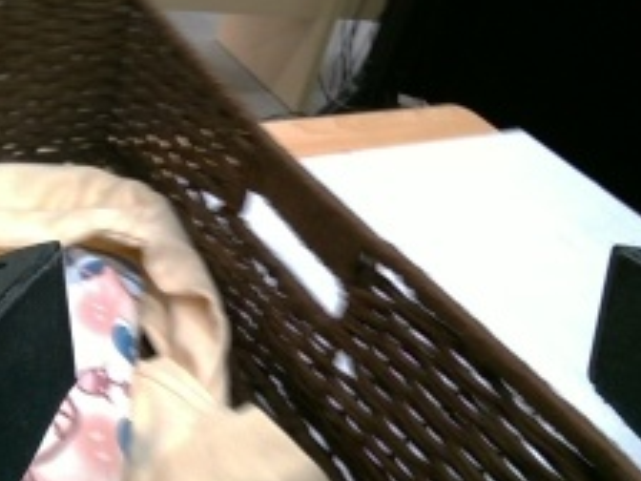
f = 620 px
The basket wall at (x=436, y=362) lies at roughly 9.3 inches from the camera.
In this image, the depth of the point at (x=30, y=196) is roughly 12.7 inches.
The point at (x=273, y=413) is at a depth of 12.0 inches.
The image puts the point at (x=490, y=359) at a depth of 8.7 inches.
Between the point at (x=75, y=413) and the point at (x=213, y=276), the object deeper in the scene is the point at (x=213, y=276).
The point at (x=75, y=413) and the basket wall at (x=436, y=362) are 5.3 inches apart.
The image puts the point at (x=161, y=459) at a depth of 8.6 inches.
By my estimate, the point at (x=21, y=50) is 13.5 inches from the camera.
